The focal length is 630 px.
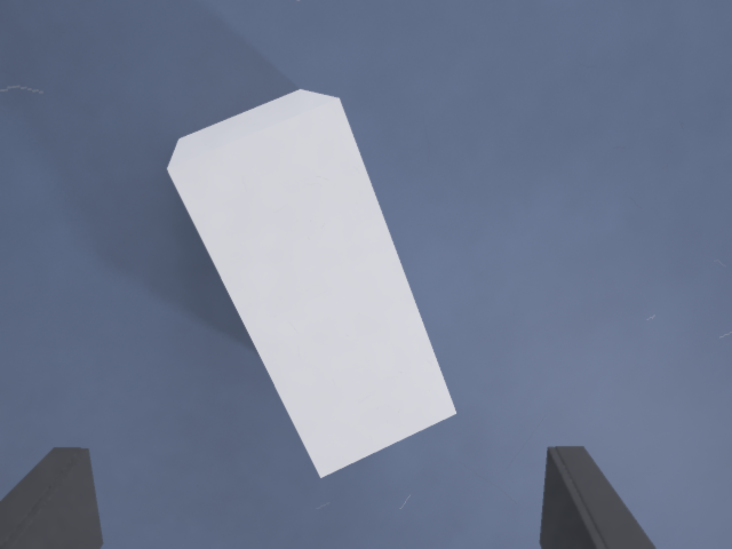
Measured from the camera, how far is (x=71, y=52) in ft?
0.78

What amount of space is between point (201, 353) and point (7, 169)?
10.7 centimetres

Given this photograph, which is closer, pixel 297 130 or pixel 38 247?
pixel 297 130

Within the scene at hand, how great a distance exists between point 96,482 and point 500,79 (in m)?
0.26

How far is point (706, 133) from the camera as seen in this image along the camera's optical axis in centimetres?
31.0

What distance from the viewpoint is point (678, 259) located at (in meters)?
0.33

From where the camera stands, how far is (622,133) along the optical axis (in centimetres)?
30.0

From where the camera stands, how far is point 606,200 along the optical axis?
0.31m

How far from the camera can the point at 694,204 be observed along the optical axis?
12.65 inches

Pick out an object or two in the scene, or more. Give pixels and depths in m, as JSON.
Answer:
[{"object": "block", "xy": [313, 275], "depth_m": 0.198}]

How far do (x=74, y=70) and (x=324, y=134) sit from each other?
0.12 meters

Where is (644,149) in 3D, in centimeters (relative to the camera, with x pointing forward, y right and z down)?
(30.5, 13.4, -6.0)

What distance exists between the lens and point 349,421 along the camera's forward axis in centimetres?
21.7

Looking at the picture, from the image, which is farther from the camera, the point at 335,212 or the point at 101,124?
the point at 101,124

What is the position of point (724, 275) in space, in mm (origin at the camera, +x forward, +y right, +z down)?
(339, 192, 0)

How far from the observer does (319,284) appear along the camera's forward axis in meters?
0.20

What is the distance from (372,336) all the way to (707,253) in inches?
8.59

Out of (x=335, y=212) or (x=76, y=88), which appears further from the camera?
(x=76, y=88)
